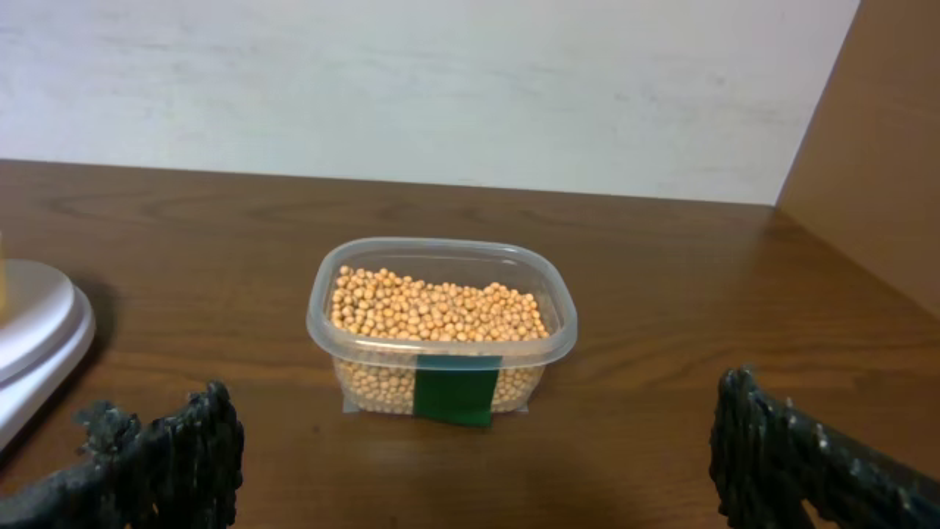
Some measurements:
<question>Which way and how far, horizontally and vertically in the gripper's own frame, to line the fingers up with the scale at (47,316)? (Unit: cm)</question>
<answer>Left by 25.8cm; down by 8.0cm.</answer>
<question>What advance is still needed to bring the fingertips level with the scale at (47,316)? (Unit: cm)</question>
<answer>~17.6cm.</answer>
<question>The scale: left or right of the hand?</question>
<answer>Left.</answer>
